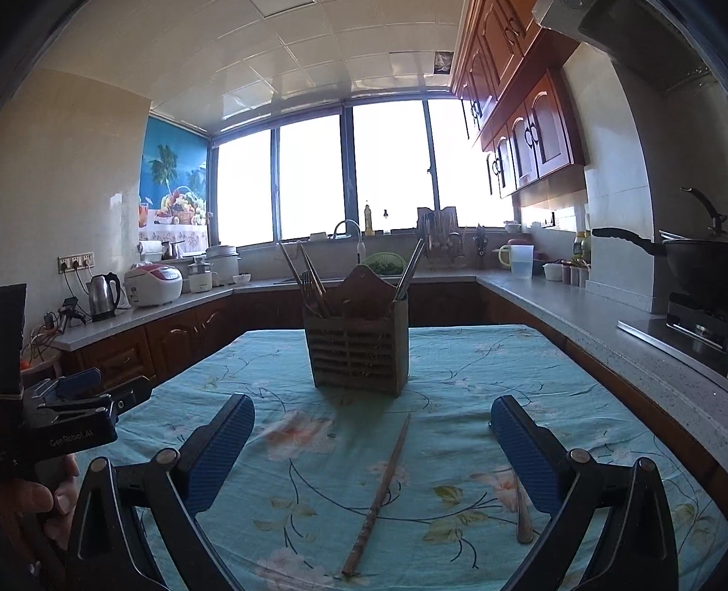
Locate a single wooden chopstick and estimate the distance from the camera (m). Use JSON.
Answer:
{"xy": [378, 495], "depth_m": 0.205}

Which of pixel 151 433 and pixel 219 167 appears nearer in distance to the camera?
pixel 151 433

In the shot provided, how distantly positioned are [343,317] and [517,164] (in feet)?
4.655

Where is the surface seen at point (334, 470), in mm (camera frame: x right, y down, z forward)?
(-31, 173, 242)

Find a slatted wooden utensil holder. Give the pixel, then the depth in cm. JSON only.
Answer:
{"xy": [360, 348], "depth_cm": 40.0}

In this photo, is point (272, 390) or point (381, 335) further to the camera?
point (272, 390)

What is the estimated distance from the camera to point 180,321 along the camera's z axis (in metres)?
1.180

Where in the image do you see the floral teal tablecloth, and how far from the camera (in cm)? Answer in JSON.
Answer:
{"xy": [457, 375], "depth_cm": 43.3}

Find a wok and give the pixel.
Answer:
[688, 265]

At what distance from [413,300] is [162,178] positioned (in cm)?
205.8

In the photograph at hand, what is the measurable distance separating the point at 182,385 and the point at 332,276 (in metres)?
1.575

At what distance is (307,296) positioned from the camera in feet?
1.440

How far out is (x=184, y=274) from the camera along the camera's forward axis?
1.718 metres

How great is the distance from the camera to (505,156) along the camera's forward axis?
4.676 feet

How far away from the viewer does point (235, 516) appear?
6.81 inches

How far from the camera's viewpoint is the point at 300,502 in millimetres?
199

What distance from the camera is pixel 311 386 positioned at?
1.433ft

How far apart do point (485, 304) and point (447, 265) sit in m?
0.654

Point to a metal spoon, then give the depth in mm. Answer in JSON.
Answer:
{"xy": [524, 518], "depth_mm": 146}

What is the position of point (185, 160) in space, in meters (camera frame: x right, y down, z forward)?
(-1.531, -1.191, 1.895)

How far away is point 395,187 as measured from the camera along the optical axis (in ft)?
6.934

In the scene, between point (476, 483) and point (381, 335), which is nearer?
point (476, 483)
